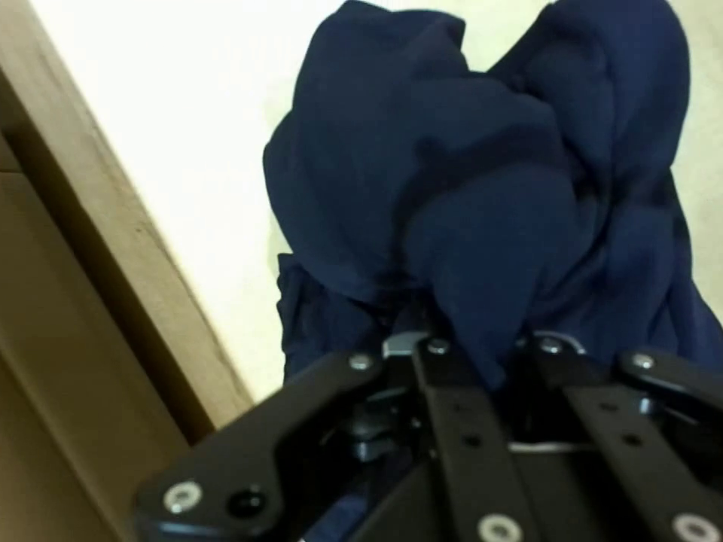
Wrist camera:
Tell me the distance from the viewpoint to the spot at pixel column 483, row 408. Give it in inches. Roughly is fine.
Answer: 4 inches
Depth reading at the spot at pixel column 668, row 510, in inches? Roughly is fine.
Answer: 3 inches
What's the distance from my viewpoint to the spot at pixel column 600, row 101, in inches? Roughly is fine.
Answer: 6 inches
